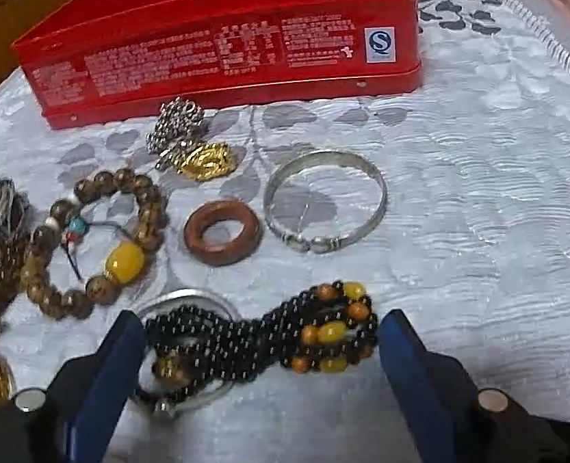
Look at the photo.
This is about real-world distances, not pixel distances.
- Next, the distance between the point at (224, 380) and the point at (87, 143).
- 17.9 centimetres
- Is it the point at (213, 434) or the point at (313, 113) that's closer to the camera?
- Going with the point at (213, 434).
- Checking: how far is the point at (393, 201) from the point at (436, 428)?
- Around 10.1 centimetres, point to point.
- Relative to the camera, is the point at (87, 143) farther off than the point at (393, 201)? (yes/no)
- Yes
